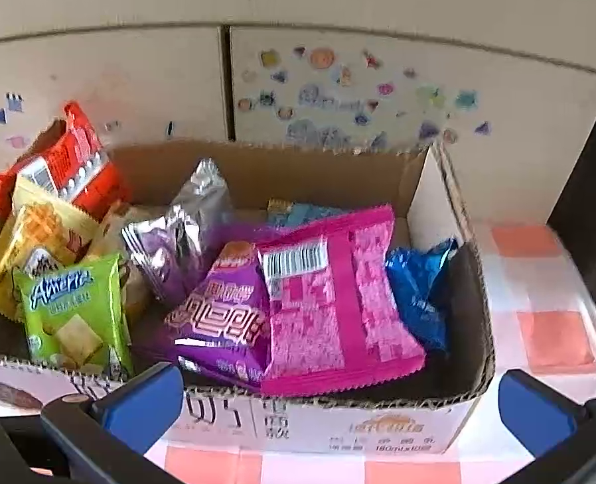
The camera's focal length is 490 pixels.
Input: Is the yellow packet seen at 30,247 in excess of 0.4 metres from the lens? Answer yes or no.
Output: no
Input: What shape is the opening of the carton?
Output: It is roughly rectangular.
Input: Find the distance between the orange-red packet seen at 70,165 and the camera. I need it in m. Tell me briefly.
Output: Close to 0.302 metres.
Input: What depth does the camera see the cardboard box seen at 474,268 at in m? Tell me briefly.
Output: Close to 0.241 metres.
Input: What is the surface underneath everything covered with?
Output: It is covered with a white and pinkish-orange checked cloth.
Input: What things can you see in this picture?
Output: There are several colourful snack packets in a cardboard box, a checked cloth, a pale surface with stickers behind, and two blue gripper pads.
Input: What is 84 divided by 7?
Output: 84 divided by 7 is 12.
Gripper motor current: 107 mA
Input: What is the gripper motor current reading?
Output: 107 mA
